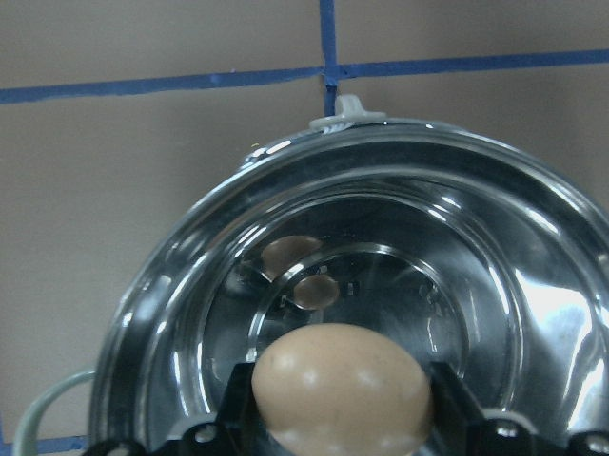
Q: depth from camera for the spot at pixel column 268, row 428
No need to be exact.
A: 135 millimetres
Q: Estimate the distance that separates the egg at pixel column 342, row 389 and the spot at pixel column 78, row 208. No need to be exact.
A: 201 millimetres
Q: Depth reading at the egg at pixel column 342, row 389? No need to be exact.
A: 129 millimetres
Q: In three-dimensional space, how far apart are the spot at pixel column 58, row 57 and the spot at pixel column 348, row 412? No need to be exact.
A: 243 millimetres
